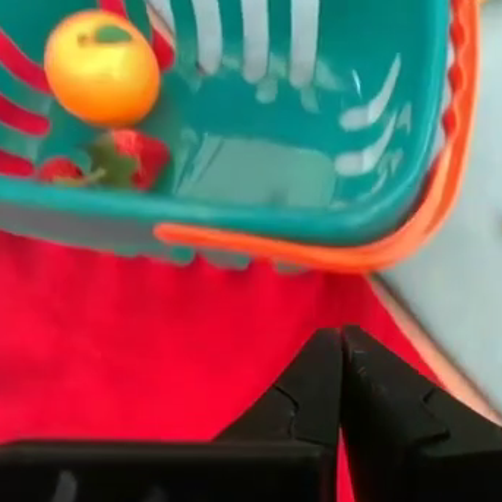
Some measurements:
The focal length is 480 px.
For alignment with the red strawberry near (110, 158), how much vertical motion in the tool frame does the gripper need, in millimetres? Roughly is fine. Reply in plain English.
The vertical component of the red strawberry near (110, 158)'s offset from the gripper axis, in the wrist image, is 28 mm up.
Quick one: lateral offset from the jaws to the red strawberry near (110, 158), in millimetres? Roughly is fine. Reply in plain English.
To be in line with the red strawberry near (110, 158), the fingertips should slide 92 mm left.
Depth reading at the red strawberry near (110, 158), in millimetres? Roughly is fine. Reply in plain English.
Looking through the camera, the red strawberry near (110, 158) is about 223 mm away.
